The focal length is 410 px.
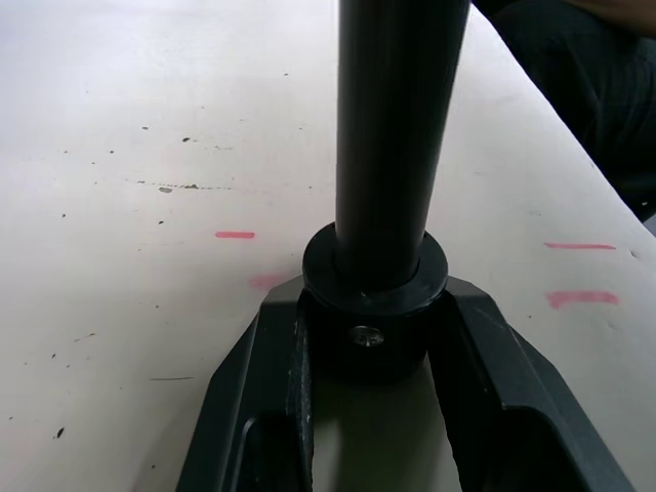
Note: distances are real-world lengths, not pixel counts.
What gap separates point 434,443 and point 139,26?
23.6 centimetres

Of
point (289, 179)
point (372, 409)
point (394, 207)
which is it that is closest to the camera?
point (394, 207)

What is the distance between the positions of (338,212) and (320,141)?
0.091 metres

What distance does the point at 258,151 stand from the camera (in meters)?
0.149

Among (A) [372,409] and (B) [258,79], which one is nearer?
(A) [372,409]

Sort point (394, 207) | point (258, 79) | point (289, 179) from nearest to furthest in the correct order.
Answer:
point (394, 207) → point (289, 179) → point (258, 79)

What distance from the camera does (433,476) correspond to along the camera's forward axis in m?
0.079

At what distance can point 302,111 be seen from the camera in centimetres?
17.0

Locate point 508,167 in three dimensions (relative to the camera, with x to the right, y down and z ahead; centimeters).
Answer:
(7.0, -3.0, 15.3)

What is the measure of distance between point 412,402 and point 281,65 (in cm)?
16.8

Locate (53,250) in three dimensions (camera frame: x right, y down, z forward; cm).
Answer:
(-7.6, 0.2, 11.2)

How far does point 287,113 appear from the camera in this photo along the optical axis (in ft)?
0.552

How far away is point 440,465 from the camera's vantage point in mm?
80

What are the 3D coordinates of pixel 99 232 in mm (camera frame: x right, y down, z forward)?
(-66, -4, 118)

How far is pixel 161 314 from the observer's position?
10.0 cm

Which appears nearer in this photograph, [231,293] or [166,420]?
[166,420]

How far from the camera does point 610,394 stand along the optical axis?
93mm

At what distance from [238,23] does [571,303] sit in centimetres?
21.6

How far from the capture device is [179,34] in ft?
0.690

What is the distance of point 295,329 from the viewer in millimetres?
69

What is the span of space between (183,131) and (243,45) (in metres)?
0.082

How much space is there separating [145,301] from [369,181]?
0.071 meters
